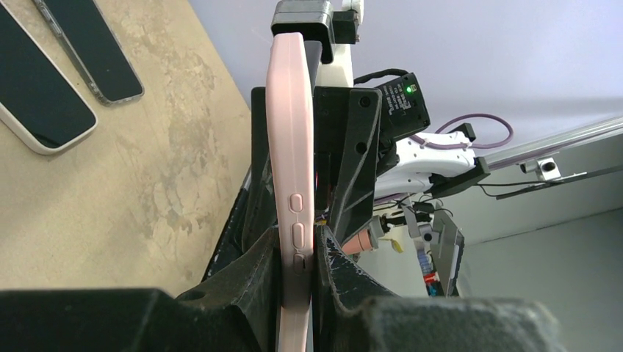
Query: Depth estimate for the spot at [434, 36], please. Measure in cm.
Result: The depth is 65.8 cm.
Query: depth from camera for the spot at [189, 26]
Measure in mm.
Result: Approximately 604 mm.
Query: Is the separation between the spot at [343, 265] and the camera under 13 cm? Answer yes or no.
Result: yes
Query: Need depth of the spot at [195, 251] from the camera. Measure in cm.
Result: 43.3 cm or so.
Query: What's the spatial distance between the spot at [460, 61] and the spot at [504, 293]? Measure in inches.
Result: I'd say 116.6 in.
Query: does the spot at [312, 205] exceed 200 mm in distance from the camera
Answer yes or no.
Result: no
